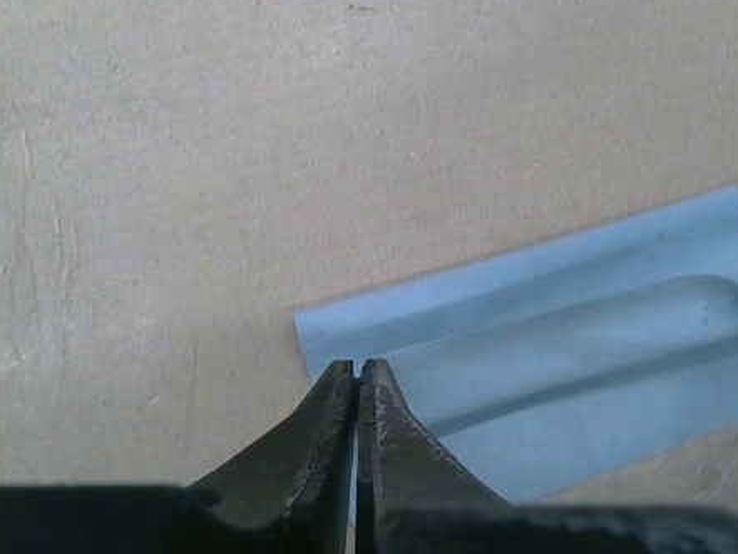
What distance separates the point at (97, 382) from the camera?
17 cm.
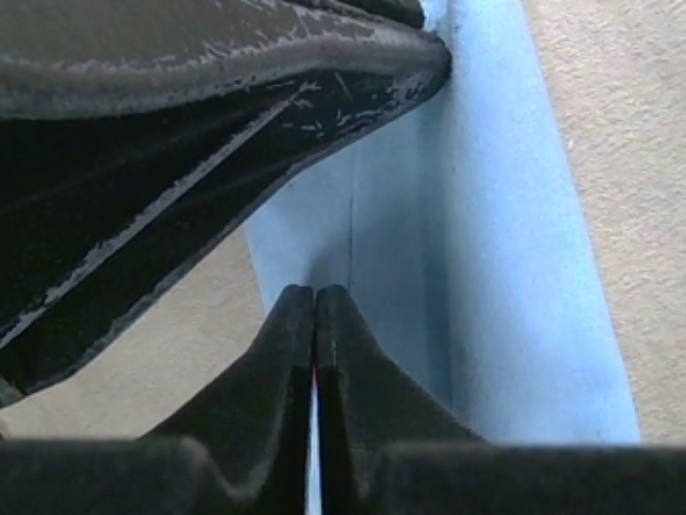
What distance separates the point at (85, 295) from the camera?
11 cm.
